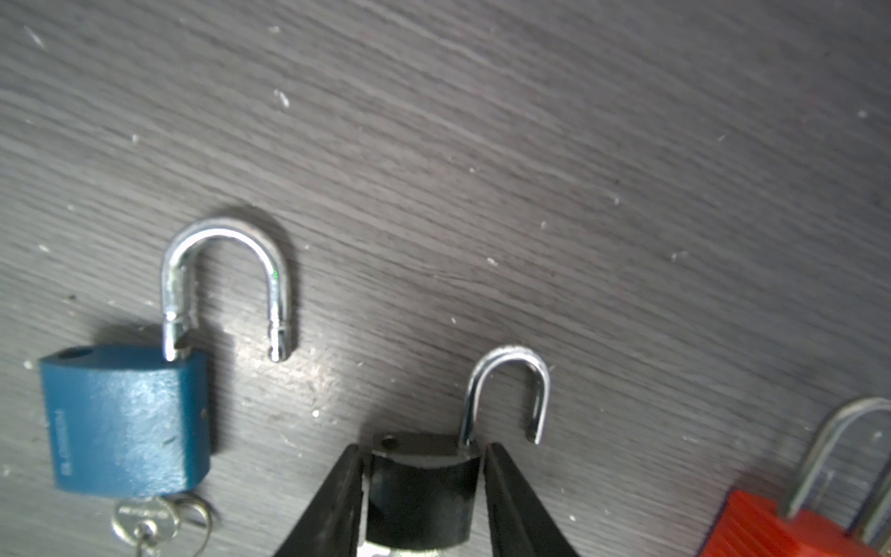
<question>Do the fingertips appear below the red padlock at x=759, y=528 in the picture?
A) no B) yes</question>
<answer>A) no</answer>
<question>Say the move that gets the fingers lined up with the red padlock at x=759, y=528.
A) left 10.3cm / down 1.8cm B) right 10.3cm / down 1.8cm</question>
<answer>B) right 10.3cm / down 1.8cm</answer>
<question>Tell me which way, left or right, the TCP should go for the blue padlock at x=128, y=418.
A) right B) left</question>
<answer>B) left</answer>
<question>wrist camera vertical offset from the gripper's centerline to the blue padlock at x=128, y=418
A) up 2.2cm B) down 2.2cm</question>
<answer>A) up 2.2cm</answer>
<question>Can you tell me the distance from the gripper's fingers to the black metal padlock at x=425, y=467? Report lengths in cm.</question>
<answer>1.2cm</answer>
